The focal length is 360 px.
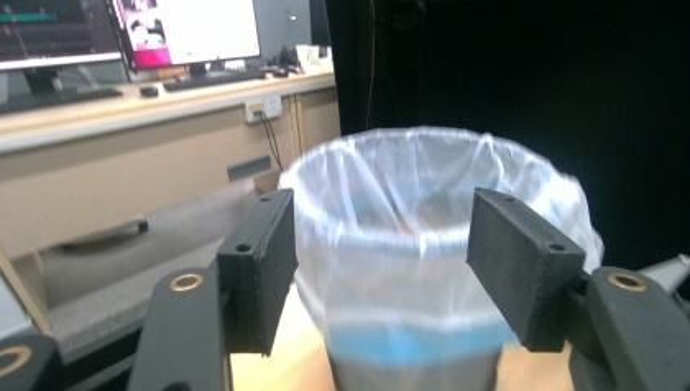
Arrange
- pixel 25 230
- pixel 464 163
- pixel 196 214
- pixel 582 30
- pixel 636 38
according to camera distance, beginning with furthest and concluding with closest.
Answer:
pixel 196 214 → pixel 25 230 → pixel 582 30 → pixel 636 38 → pixel 464 163

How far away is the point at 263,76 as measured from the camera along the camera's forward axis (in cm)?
164.7

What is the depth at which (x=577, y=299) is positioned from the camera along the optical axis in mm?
70

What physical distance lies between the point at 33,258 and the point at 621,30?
7.330 feet

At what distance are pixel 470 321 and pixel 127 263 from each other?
1814mm

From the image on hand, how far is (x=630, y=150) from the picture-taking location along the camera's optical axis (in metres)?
0.953

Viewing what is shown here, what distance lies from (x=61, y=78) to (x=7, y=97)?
34.8 cm

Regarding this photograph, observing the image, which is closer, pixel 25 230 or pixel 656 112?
pixel 656 112

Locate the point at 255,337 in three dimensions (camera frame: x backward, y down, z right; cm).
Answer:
(-7.6, 3.0, -1.9)

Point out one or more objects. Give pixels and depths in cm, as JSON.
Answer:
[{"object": "screens", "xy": [189, 28], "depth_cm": 160.6}]

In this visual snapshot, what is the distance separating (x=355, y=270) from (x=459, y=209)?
0.727 ft

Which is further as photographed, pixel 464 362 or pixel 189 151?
pixel 189 151

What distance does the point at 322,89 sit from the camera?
5.644 ft

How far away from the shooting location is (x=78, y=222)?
4.184 feet

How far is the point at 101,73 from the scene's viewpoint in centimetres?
177.9

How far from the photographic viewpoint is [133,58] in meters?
1.517

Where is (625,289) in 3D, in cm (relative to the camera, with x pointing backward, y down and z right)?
(-6.3, 1.7, 5.0)

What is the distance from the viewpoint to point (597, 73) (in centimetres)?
96.0
